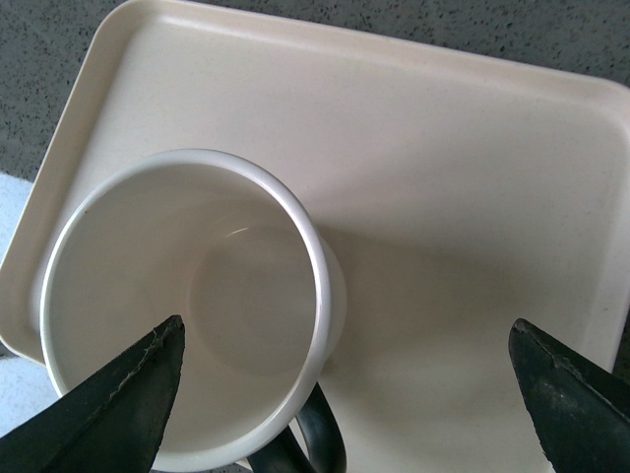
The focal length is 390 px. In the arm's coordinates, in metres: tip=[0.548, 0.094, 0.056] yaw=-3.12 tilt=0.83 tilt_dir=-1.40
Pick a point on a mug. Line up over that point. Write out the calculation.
Mug: at (272, 309)
Where the gripper would land: (362, 343)
Gap right in the picture ≈ -0.045 m
Gap up in the picture ≈ 0.016 m
Picture right, in the arm's axes = (cos(yaw), sin(yaw)) = (cos(-3.12), sin(-3.12)) = (-1.000, -0.022)
Picture up, in the arm's axes = (-sin(yaw), cos(yaw)) = (0.022, -1.000)
Move = gap right × picture right + gap up × picture up = -0.045 × (-1.000, -0.022) + 0.016 × (0.022, -1.000) = (0.045, -0.015) m
New position = tip + move = (0.548, 0.094) + (0.045, -0.015) = (0.593, 0.079) m
Distance to move = √(0.045² + (-0.015)²) = 0.047 m
Lined up to begin with (within 0.02 m)? 0.047 ≥ 0.02, so no
